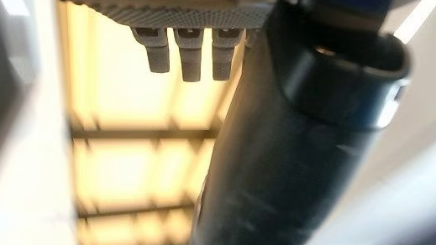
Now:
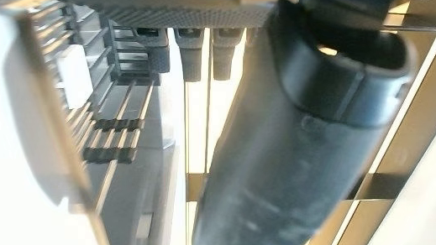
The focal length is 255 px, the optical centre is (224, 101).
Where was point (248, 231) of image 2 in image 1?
moved
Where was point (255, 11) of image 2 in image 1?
moved
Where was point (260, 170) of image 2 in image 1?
moved
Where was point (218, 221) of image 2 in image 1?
moved
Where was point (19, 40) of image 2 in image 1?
moved
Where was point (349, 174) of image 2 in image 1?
on the gripper
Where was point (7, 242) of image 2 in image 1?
out of view
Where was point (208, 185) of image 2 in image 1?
on the gripper
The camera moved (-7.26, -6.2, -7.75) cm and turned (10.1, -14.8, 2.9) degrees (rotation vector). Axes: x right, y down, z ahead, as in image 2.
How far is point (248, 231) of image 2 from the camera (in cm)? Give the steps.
In image 1: it moved, so can't triangulate
Depth ≈ 7.4 cm
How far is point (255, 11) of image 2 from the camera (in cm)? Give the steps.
In image 1: it moved, so can't triangulate
Depth ≈ 7.3 cm
